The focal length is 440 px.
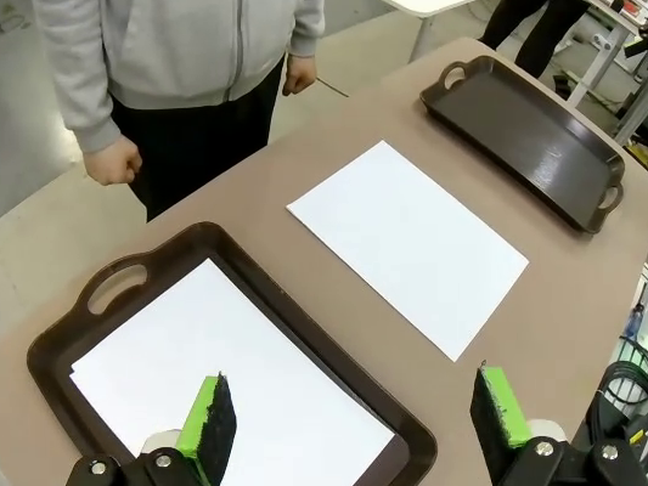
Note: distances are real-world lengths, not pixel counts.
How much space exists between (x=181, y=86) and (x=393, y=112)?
1.179 ft

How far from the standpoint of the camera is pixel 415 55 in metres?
1.446

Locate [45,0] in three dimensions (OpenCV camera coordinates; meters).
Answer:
(-0.333, -0.290, 0.389)

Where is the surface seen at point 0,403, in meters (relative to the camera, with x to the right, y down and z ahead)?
(-0.377, 0.179, 0.384)

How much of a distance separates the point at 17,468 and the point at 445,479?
48.3 centimetres

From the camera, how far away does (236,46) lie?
0.567 meters

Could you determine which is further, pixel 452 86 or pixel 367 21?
pixel 367 21

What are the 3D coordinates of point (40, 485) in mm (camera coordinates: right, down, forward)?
(-311, 255, 350)

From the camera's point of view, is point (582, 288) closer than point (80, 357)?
No

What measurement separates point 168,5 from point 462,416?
61.4 centimetres

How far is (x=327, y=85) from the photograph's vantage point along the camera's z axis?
6.737 feet

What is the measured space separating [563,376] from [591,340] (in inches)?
3.45

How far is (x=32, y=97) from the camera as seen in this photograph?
1751 millimetres

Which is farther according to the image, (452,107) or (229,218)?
(452,107)

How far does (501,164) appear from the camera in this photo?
27.88 inches

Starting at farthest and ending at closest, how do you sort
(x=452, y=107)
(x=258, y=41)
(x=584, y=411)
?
(x=452, y=107)
(x=258, y=41)
(x=584, y=411)

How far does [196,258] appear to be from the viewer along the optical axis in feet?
1.706

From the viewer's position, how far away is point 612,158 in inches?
30.31

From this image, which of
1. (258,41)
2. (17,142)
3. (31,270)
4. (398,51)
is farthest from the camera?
(398,51)

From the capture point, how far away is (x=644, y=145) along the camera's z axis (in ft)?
6.709

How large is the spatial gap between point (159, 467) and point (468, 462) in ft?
1.489

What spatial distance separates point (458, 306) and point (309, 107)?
1.580 meters

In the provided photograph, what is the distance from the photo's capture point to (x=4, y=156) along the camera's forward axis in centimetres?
154.4
